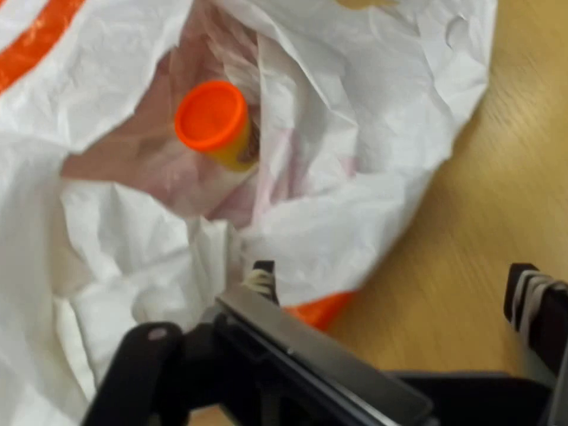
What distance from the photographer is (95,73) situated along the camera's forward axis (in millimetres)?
255

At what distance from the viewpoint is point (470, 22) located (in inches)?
10.79

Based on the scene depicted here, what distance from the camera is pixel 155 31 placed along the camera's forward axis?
0.828 feet

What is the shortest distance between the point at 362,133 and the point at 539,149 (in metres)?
0.110

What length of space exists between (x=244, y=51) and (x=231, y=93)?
6.1cm

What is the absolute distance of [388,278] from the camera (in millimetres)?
266

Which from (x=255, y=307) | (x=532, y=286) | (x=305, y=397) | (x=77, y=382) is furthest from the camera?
(x=77, y=382)

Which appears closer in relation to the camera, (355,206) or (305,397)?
(305,397)

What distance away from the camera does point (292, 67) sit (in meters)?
0.288

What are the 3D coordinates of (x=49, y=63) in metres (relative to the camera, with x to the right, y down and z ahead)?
(-0.134, -0.086, 0.259)

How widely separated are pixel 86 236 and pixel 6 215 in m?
0.035

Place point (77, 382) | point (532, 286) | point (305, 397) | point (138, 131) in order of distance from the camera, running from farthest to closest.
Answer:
point (138, 131) → point (77, 382) → point (532, 286) → point (305, 397)

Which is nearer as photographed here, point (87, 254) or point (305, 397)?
point (305, 397)

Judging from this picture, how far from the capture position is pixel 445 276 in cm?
25.5

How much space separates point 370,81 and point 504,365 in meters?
0.203

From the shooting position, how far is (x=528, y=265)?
0.516 feet

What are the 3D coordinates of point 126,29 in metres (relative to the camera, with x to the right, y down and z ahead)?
(-0.090, -0.105, 0.255)

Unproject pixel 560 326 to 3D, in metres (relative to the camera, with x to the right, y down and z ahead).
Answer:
(0.082, 0.034, 0.124)

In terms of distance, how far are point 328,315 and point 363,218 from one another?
0.055m

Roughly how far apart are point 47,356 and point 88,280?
38mm

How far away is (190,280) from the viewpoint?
0.716 ft

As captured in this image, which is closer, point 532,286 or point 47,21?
point 532,286

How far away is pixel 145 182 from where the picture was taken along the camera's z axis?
338 mm
